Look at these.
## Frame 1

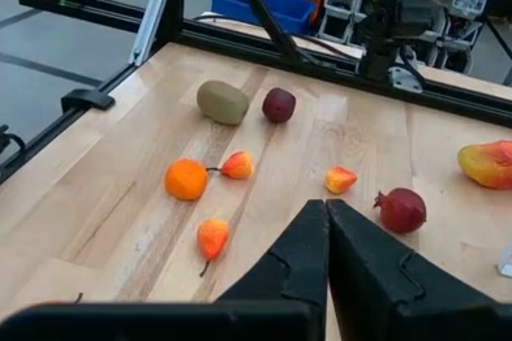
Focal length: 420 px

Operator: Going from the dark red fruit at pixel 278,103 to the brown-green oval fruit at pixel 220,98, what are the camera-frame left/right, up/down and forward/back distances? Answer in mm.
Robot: 73 to the left, 5 up, 22 back
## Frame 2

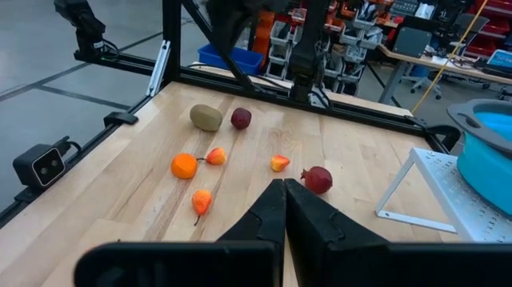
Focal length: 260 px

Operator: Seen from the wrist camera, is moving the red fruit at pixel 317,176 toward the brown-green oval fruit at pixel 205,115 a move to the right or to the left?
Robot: left
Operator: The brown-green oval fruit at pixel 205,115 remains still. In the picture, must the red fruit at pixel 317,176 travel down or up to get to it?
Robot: up
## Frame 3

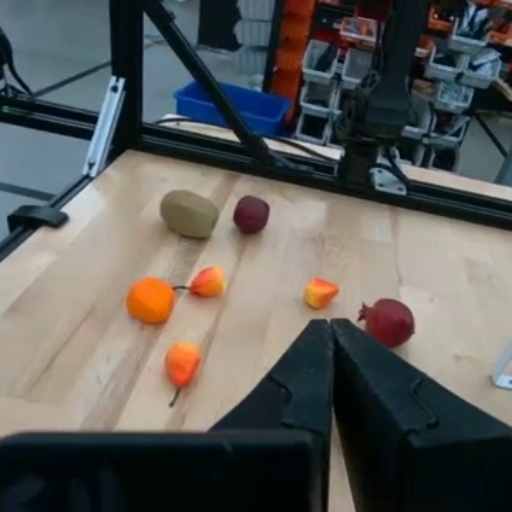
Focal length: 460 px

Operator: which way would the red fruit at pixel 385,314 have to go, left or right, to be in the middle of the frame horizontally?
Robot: left
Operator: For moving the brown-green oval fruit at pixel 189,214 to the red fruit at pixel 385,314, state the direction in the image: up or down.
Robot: down
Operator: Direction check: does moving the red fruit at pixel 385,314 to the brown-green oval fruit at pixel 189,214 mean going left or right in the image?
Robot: left
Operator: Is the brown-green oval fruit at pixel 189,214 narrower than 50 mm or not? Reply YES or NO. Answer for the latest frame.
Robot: NO
